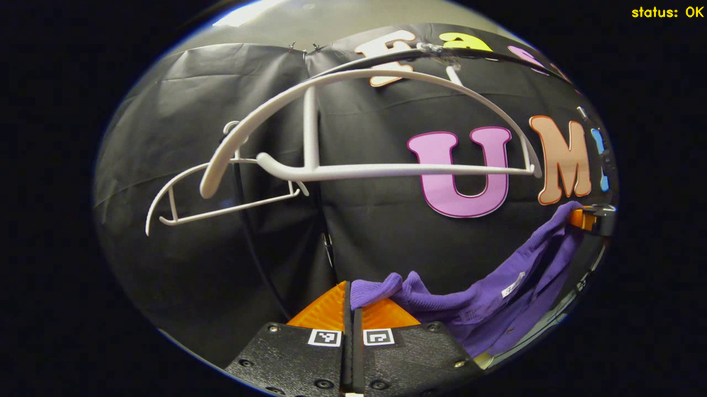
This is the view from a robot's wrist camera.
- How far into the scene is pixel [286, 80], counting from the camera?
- 48.8 cm.
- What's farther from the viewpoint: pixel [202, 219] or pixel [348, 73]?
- Pixel [202, 219].
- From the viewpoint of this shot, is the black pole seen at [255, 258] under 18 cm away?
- No.
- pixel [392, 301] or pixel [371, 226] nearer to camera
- Pixel [392, 301].
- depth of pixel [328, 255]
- 59.2 cm.
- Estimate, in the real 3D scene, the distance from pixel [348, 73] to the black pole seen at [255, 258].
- 31.9 cm.
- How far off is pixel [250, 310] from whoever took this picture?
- 31.9 cm.
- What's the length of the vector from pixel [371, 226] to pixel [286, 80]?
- 69.4 cm.
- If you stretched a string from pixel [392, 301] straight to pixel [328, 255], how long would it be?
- 52.5 cm.
